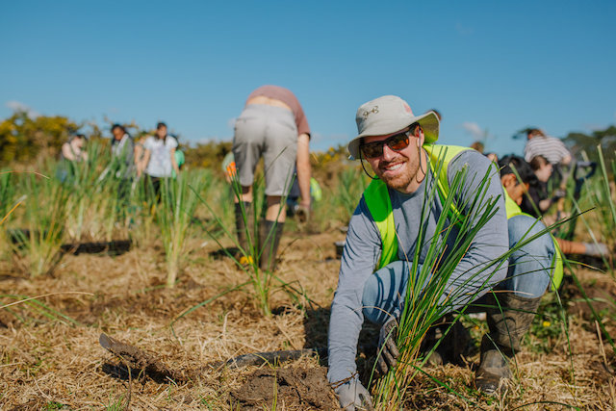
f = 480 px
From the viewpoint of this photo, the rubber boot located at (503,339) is 69 in away.
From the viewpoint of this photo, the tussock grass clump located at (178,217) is 106 in away.
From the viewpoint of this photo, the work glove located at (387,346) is 57 in away.
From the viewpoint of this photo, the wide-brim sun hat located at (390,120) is 65 in away.
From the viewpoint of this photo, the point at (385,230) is 72 in away.
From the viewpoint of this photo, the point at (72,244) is 129 in away.
